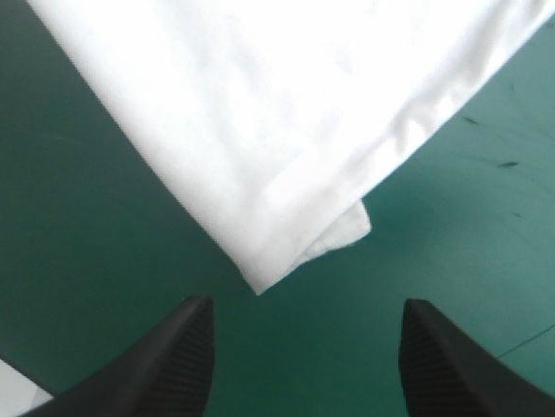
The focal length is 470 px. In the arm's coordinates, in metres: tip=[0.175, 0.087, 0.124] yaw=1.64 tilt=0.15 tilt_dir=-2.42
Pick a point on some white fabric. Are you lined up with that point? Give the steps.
White fabric: at (269, 110)
Going straight down, the gripper lands at: (317, 269)
Error right in the image ≈ -0.016 m
Error up in the image ≈ 0.054 m
Image right, in the arm's axes = (cos(yaw), sin(yaw)) = (cos(1.64), sin(1.64)) = (-0.069, 0.998)
Image up, in the arm's axes = (-sin(yaw), cos(yaw)) = (-0.998, -0.069)
Move = error right × image right + error up × image up = -0.016 × (-0.069, 0.998) + 0.054 × (-0.998, -0.069) = (-0.053, -0.020) m
Goal = tip + move = (0.175, 0.087) + (-0.053, -0.020) = (0.122, 0.067) m
Distance to move = √((-0.053)² + (-0.020)²) = 0.057 m
Lined up (within 0.02 m)? 0.057 ≥ 0.02, so no
